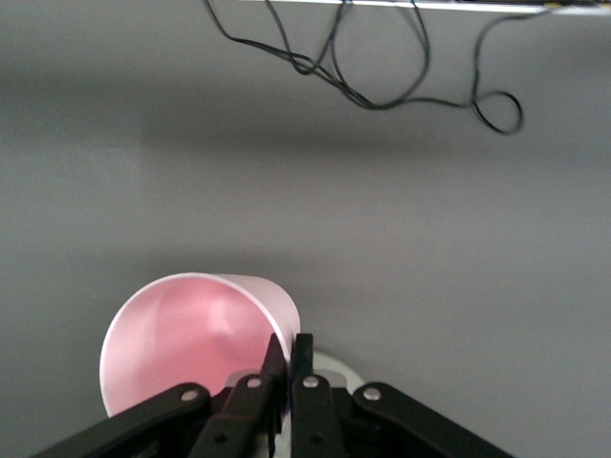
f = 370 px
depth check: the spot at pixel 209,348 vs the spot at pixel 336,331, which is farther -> The spot at pixel 336,331 is more distant.
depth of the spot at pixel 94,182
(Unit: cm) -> The spot at pixel 94,182 sits about 50.6 centimetres away.
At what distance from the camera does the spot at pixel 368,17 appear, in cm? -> Roughly 48.1 centimetres.
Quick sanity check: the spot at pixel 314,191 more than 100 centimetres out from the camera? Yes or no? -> No.
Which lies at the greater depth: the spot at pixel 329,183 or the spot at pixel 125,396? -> The more distant is the spot at pixel 329,183.
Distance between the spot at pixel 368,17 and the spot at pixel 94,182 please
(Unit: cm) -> Estimated: 43.1 centimetres.
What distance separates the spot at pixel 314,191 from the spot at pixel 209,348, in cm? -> approx 32.3 centimetres
